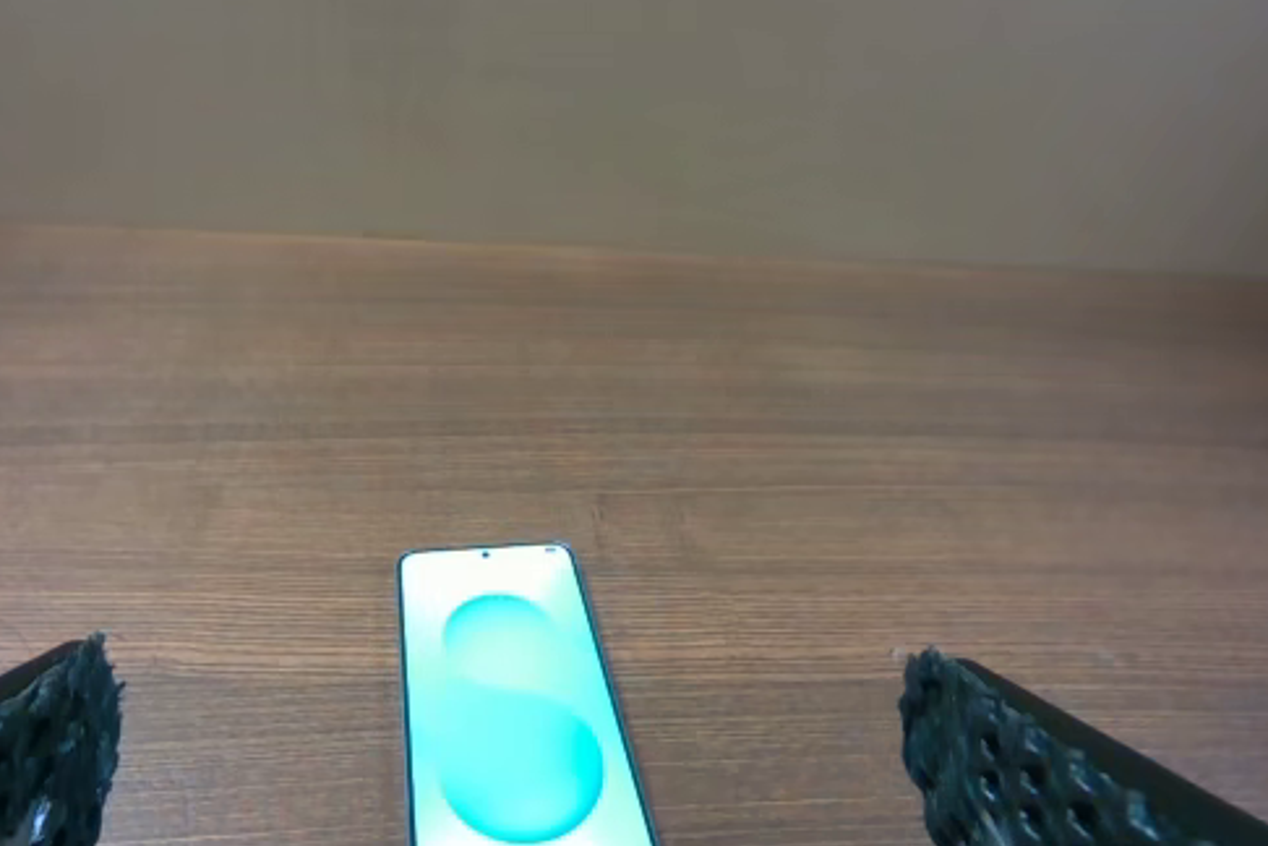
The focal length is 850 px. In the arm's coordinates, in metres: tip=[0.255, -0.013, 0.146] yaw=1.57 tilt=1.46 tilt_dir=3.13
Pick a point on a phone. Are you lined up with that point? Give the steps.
Phone: at (525, 792)
Going straight down, the gripper lands: below the picture
Error right in the picture ≈ 0.010 m
Error up in the picture ≈ 0.086 m
Picture right, in the arm's axes = (cos(yaw), sin(yaw)) = (cos(1.57), sin(1.57)) = (0.001, 1.000)
Picture up, in the arm's axes = (-sin(yaw), cos(yaw)) = (-1.000, 0.001)
Move = error right · picture right + error up · picture up = 0.010 · (0.001, 1.000) + 0.086 · (-1.000, 0.001) = (-0.086, 0.010) m
New position = tip + move = (0.255, -0.013) + (-0.086, 0.010) = (0.169, -0.003) m
Length of the move = √((-0.086)² + 0.010²) = 0.087 m
Lined up (within 0.02 m)? 0.087 ≥ 0.02, so no
